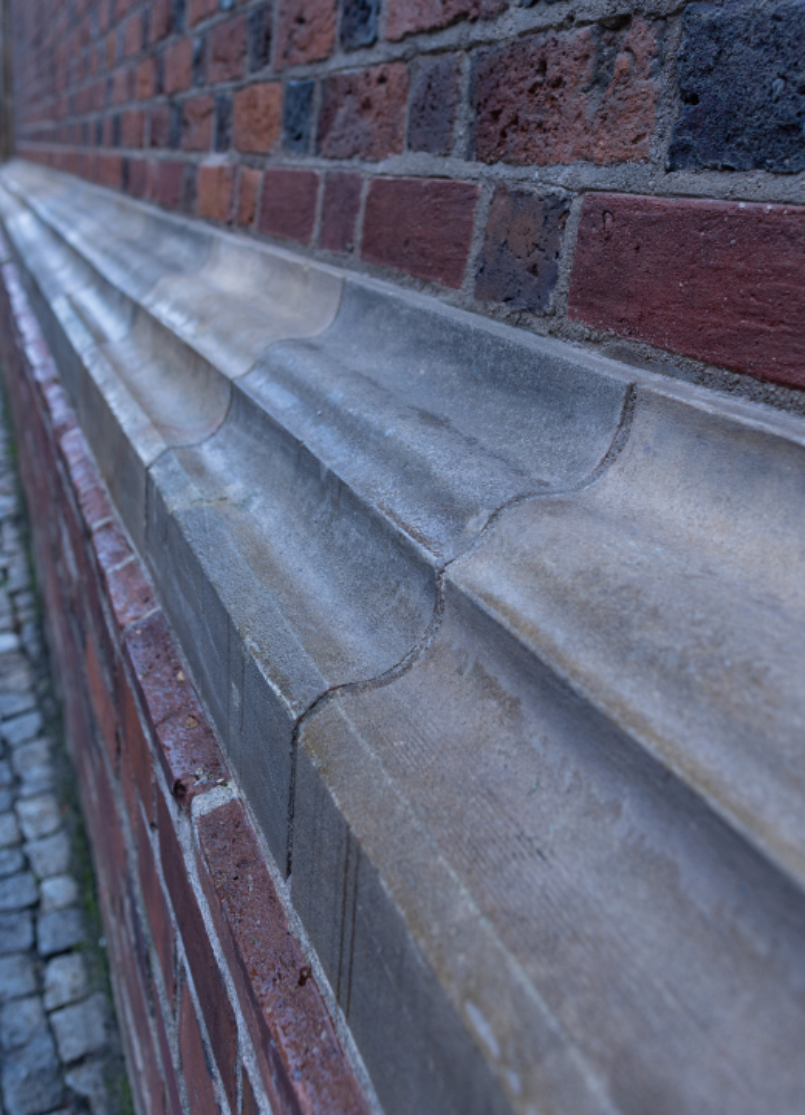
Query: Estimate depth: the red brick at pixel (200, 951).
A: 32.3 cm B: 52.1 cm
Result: B
